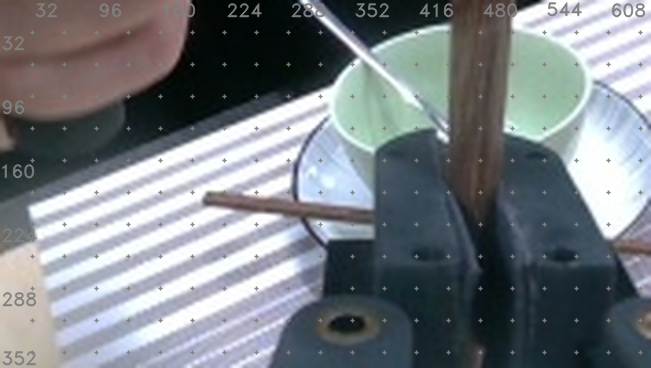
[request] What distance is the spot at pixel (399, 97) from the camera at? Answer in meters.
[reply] The spot at pixel (399, 97) sits about 0.406 m away.
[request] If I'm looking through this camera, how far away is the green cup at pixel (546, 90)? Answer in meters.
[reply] I'd estimate 0.387 m.
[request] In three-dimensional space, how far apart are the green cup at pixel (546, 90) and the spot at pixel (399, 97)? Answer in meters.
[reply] Close to 0.074 m.
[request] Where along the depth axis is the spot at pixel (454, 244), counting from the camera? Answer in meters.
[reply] 0.084 m from the camera.
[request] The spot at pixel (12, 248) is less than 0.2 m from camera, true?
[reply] no
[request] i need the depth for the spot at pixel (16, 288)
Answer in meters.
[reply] Depth: 0.435 m.
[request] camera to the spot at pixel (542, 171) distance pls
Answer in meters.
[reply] Depth: 0.100 m.
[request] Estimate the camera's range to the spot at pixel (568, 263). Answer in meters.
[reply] 0.077 m.
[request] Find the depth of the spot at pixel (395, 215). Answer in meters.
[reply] I'd estimate 0.089 m.
